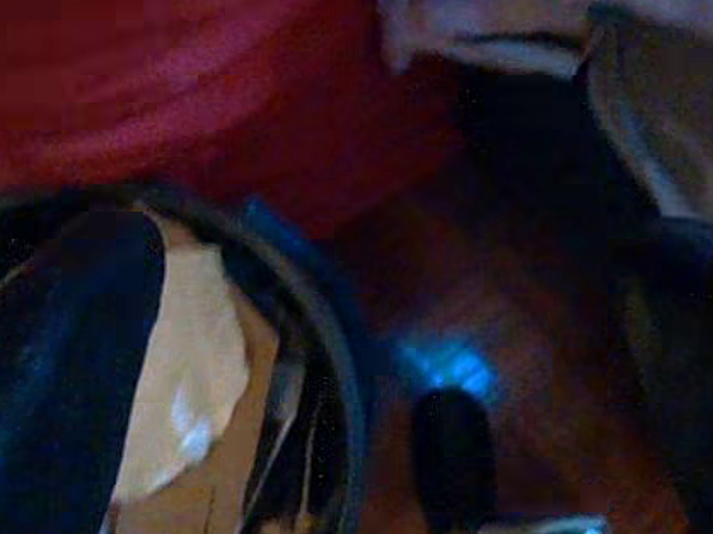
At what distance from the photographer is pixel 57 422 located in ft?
0.217

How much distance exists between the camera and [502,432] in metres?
0.595

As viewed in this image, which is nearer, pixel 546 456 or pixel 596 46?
pixel 596 46

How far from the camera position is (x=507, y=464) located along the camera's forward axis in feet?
1.938

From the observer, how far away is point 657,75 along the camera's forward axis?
0.287 metres

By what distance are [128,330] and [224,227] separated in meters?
0.255

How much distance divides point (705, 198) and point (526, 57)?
105 millimetres

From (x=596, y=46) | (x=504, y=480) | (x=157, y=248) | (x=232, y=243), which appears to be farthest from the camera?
(x=504, y=480)

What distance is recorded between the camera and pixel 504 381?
601 mm

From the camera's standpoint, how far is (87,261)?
7.9cm

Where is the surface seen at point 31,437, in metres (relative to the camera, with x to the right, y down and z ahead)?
(-0.029, 0.015, 0.062)

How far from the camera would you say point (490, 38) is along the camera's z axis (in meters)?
0.302

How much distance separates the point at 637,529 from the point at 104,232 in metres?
0.590

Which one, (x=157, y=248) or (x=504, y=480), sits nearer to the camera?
(x=157, y=248)

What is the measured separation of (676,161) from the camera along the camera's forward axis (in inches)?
12.38

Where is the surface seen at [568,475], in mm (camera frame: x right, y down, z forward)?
(174, 170, 585)

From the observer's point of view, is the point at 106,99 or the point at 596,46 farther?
the point at 596,46

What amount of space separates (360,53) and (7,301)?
313 millimetres

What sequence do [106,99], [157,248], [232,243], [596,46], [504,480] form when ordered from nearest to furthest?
[157,248] < [106,99] < [596,46] < [232,243] < [504,480]

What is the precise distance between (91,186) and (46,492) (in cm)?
27.0

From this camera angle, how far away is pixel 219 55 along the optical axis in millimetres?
259

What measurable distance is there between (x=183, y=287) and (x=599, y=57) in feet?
0.764

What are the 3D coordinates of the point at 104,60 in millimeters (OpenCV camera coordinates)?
(-81, -66, 215)
